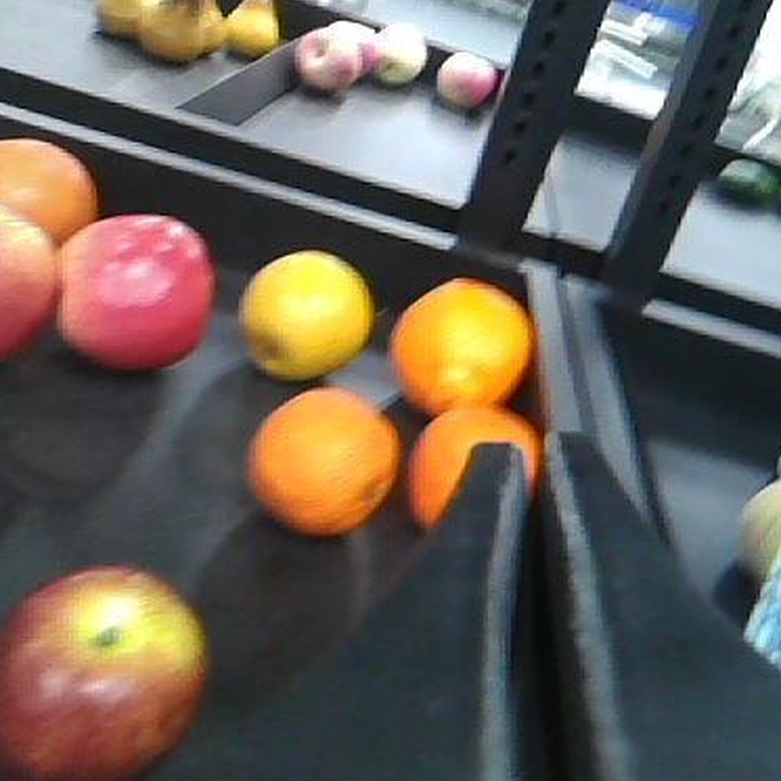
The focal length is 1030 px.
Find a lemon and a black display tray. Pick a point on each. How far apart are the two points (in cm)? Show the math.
Lemon: at (308, 308), depth ≈ 66.4 cm
Black display tray: at (369, 648), depth ≈ 7.8 cm
Offset across the image ≈ 13.1 cm
Depth offset = 66.4 − 7.8 = 58.6 cm
Total distance = √(offset across the image² + depth offset²) = √(13.1² + 58.6²) = 60.0 cm
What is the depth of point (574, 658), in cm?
7.9
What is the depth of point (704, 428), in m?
0.848
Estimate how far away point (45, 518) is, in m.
0.508
